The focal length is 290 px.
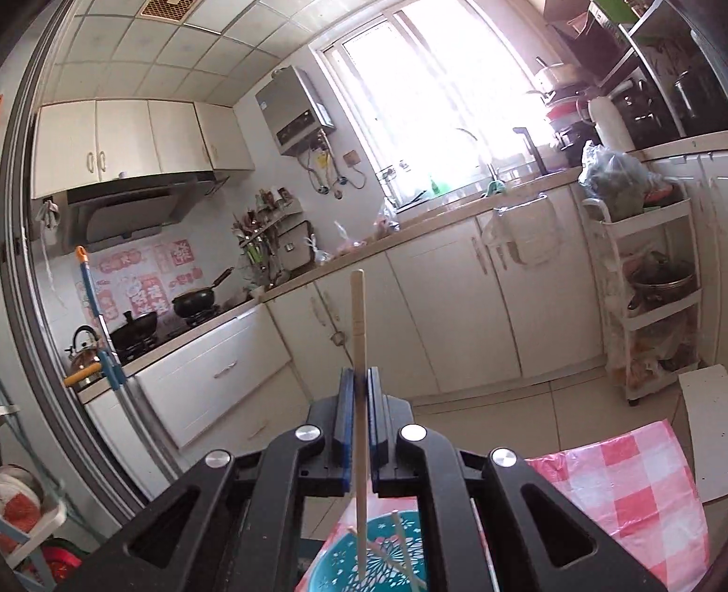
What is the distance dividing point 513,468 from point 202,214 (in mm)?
2247

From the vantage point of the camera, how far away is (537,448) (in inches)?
28.86

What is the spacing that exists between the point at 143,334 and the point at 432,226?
4.277 feet

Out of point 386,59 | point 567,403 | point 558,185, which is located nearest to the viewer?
point 558,185

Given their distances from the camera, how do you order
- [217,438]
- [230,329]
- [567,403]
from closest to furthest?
[567,403]
[217,438]
[230,329]

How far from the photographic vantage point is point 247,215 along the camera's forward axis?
6.172 ft

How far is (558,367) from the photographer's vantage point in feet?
3.06

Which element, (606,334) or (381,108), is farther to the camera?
(381,108)

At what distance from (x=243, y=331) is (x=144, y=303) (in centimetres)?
72.8

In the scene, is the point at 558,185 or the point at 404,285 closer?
the point at 558,185

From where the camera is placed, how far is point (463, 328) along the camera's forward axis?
106.5 centimetres

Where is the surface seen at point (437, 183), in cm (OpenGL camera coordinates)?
(40.4, 62.4, -148.1)

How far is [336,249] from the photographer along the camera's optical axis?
4.879 ft

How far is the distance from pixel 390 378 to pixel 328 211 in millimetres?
1054

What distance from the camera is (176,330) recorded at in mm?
1439

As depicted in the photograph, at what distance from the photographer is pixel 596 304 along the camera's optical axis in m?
0.80

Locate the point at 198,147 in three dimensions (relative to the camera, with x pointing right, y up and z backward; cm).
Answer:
(-104.4, 95.3, -144.0)

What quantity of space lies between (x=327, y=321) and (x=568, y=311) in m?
1.02

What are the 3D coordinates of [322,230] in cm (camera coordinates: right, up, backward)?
(-25.8, 41.0, -177.3)

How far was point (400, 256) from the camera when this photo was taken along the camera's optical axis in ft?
3.56

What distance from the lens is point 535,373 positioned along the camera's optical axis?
987 millimetres

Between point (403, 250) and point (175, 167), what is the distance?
1365mm

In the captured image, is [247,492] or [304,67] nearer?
[247,492]
